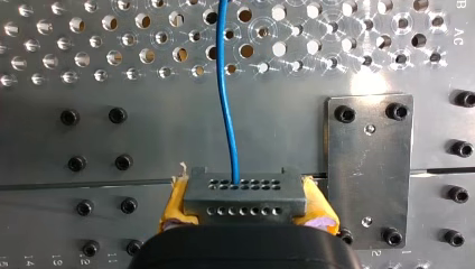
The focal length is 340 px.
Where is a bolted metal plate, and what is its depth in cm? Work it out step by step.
Location: (369, 142)
Edge pixels: (370, 95), (370, 248)
Size in pixels = 248 − 95 = 153 px
Real size ≈ 10.0 cm
Depth = focal length × real size / size in pixels = 340 × 10.0 / 153 = 22.2 cm
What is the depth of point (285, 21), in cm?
19.8
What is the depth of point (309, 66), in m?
0.20
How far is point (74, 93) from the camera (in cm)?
21.1
